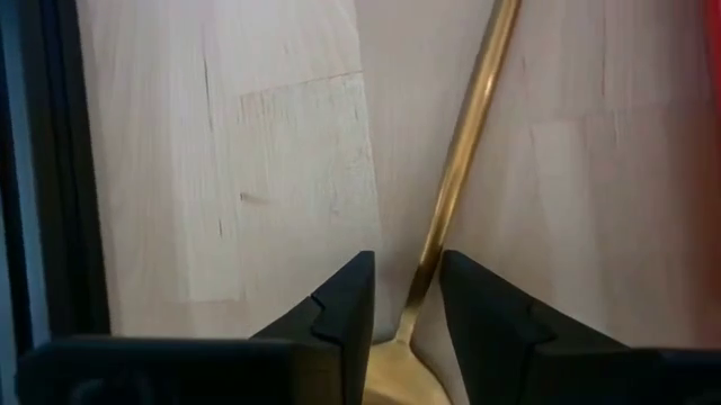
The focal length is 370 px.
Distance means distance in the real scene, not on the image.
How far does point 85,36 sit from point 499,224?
0.484 feet

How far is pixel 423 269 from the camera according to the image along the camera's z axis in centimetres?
10.1

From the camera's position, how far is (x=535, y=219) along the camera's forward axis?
0.10m

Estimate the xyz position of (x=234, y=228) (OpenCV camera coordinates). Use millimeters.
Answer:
(-41, 7, 115)

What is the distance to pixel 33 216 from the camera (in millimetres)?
113

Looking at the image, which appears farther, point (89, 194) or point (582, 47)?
point (89, 194)

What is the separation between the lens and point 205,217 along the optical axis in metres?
0.12

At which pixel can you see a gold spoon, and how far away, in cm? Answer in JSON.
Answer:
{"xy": [468, 125], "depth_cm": 9.9}

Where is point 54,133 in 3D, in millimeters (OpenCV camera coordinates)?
(-103, -24, 121)

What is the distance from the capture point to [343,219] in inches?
4.17

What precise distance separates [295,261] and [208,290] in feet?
0.10

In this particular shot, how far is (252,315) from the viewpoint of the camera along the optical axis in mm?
110

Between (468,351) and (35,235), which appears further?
(35,235)

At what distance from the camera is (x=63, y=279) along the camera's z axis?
0.12 metres

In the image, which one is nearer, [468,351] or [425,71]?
[468,351]

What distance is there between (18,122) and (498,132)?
0.15 metres

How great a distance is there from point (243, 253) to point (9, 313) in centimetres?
7.6

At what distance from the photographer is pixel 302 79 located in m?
0.11
